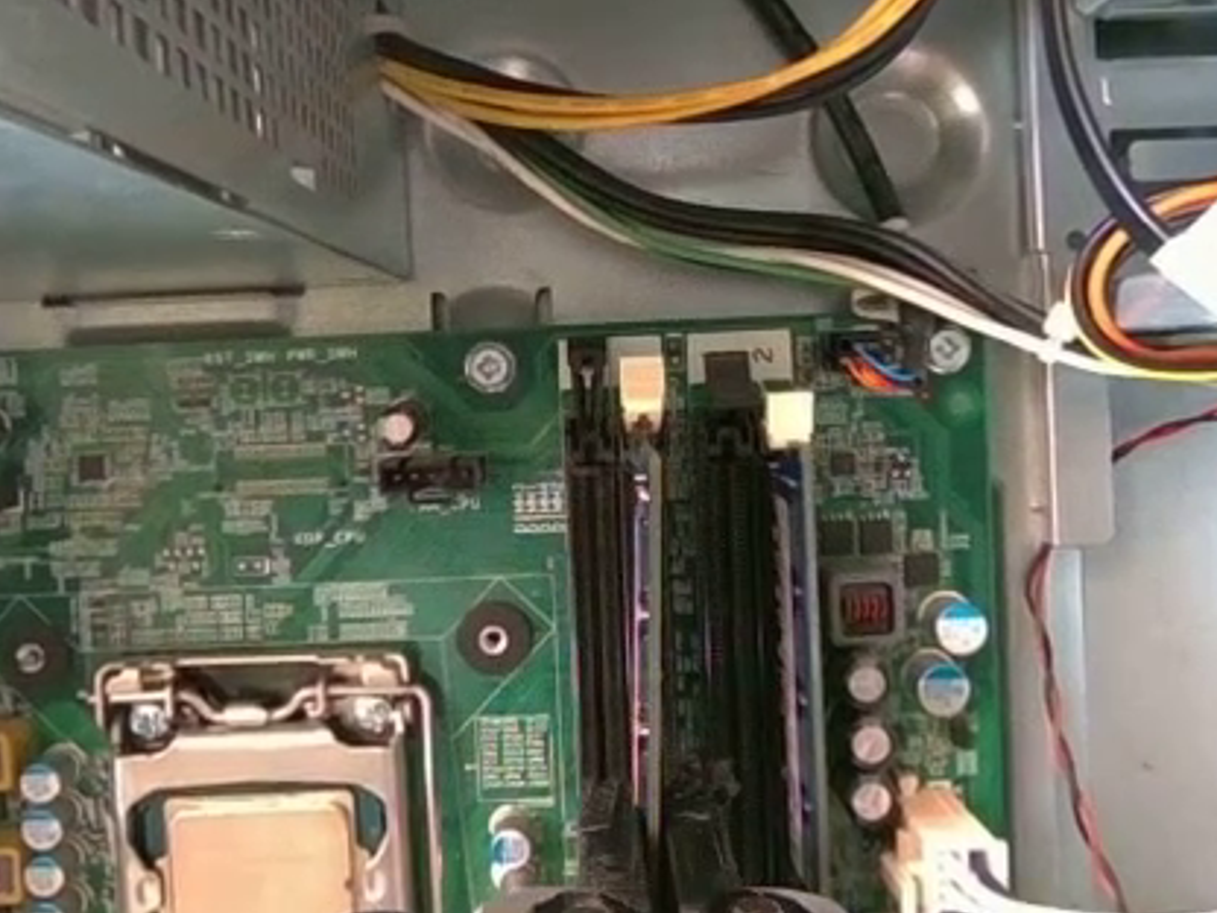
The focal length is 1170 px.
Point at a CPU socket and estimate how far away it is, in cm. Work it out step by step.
Location: (264, 847)
Edges: (119, 837), (436, 802)
Apparent size = sqrt((436 - 119)**2 + (837 - 802)**2) = 319 px
True size ~ 5.0 cm
Depth = focal length * true size / apparent size = 1170 * 5.0 / 319 = 18.3 cm
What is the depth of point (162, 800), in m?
0.181
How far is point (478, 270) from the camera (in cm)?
19.4
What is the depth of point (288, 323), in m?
0.190
